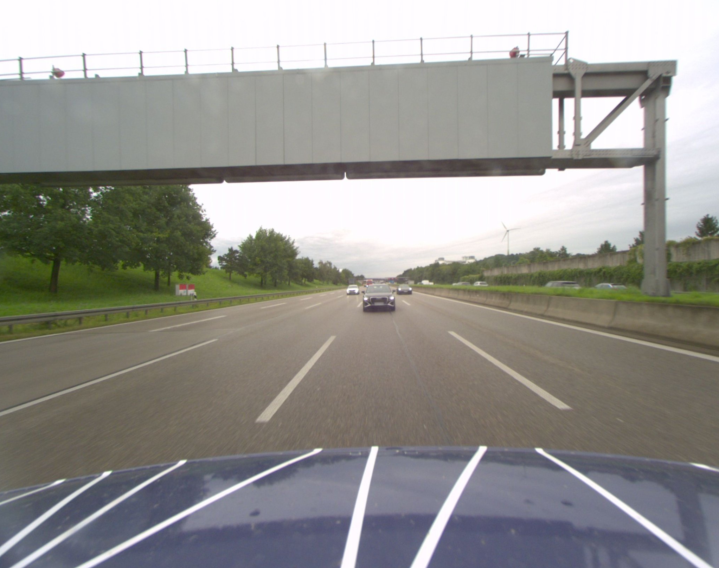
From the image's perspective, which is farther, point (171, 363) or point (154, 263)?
point (154, 263)

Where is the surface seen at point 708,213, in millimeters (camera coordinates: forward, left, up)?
(47926, -55365, 11194)

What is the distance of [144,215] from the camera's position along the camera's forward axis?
105 ft

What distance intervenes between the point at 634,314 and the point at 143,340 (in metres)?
14.9

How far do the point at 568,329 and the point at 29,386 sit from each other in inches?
511

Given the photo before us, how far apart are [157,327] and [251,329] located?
5.01 m

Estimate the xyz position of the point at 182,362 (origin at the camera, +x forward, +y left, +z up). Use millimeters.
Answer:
(7602, 4062, -1808)

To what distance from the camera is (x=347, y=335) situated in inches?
406

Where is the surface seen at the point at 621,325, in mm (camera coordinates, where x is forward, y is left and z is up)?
(8329, -7136, -1142)

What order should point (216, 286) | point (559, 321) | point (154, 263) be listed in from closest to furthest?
point (559, 321) < point (154, 263) < point (216, 286)

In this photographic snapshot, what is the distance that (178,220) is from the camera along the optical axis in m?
32.7

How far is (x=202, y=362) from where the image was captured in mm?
7440

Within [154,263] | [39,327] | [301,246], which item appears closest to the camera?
[39,327]

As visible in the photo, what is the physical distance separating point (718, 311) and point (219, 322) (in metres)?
17.2

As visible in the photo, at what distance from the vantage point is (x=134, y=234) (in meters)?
28.3

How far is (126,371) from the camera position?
6.99 metres

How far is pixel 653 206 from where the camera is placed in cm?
940

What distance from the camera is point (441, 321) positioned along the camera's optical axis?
42.2 ft

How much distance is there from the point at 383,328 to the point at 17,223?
24.8 metres

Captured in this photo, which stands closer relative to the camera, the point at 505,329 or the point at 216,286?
the point at 505,329

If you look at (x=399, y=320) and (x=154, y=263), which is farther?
(x=154, y=263)

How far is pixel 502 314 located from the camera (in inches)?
566

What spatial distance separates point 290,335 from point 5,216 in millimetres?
26565
